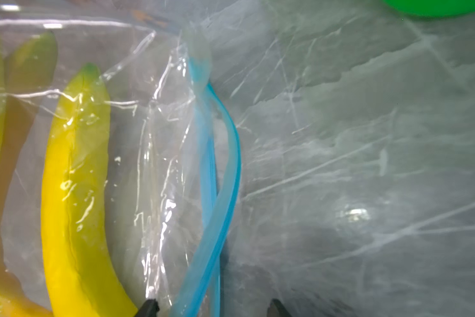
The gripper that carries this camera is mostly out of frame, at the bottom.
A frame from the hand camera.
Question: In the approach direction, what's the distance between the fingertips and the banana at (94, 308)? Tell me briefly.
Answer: About 14 mm along the axis.

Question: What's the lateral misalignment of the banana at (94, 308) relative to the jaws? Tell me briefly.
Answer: 64 mm left to line up with the banana at (94, 308).

